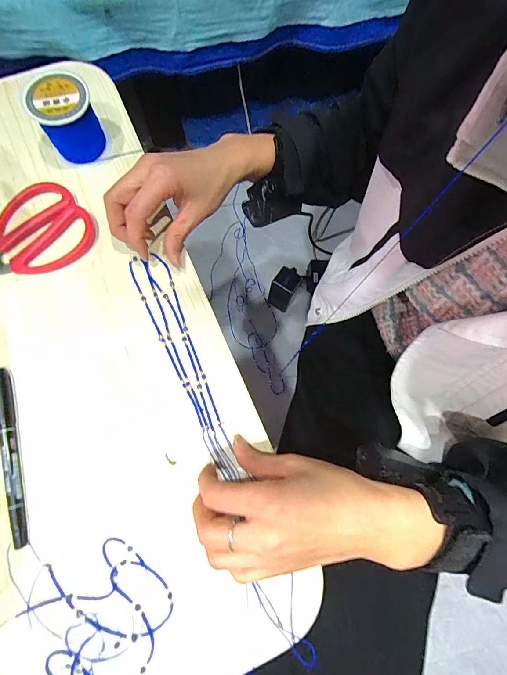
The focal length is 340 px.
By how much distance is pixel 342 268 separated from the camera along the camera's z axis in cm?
39.7

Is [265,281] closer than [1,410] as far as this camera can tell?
No

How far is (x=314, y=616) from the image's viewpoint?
0.26 m

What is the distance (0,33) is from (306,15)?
0.45 m

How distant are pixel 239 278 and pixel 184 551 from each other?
2.199ft

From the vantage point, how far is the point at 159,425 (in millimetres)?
307

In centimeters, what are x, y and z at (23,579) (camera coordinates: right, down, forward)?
(-17.3, 18.2, 25.1)

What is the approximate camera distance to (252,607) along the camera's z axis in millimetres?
257

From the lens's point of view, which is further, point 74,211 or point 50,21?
point 50,21

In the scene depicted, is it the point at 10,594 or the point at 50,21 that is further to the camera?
the point at 50,21

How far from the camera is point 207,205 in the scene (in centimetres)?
30.0

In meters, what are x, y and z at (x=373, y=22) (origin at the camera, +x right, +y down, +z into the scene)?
(0.204, -0.537, 0.570)

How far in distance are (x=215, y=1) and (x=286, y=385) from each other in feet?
2.23

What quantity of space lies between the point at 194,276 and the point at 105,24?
0.47 meters

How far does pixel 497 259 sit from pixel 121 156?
34.9 centimetres

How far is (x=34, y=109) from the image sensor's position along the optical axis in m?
0.28

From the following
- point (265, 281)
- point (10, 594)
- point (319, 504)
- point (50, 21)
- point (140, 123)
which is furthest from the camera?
point (265, 281)

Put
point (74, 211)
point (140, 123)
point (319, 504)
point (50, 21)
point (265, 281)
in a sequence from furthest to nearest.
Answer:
point (265, 281), point (140, 123), point (50, 21), point (74, 211), point (319, 504)

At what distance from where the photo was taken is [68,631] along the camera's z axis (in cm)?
24.6

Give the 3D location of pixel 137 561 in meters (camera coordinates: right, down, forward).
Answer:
(-0.089, 0.172, 0.258)

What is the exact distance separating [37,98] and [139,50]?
1.112ft

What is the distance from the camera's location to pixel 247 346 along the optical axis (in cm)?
80.3

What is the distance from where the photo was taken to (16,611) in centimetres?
24.5
